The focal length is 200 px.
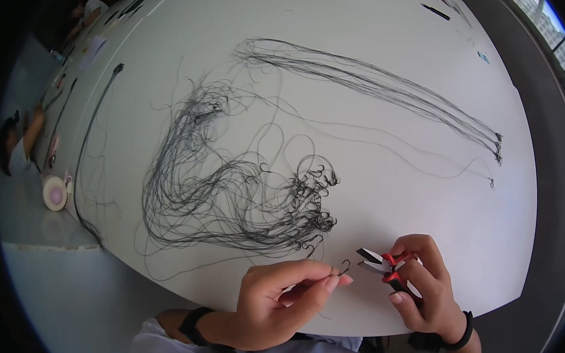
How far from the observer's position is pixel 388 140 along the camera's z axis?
0.220 m

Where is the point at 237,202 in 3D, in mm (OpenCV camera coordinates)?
(-52, 30, 225)

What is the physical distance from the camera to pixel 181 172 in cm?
23.9

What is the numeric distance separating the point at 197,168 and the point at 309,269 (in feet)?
0.597

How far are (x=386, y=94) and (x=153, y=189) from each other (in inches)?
13.88

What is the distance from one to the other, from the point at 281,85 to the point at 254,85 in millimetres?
39

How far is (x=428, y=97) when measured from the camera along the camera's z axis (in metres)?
0.228

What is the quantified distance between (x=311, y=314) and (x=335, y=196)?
0.434 ft

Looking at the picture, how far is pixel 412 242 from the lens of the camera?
150 millimetres

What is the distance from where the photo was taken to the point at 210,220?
0.734 feet

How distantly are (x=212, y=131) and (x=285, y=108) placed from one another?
9.8cm

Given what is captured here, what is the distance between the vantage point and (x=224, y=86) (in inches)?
10.05

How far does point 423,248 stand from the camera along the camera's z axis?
0.141m

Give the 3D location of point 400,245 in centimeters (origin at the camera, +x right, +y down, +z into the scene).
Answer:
(11.2, 6.7, 15.8)

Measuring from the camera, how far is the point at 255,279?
0.418ft

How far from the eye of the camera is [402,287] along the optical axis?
0.135m

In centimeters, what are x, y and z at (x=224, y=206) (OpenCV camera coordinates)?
(-6.8, 3.5, 22.5)

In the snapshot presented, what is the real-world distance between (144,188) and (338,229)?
0.883 ft
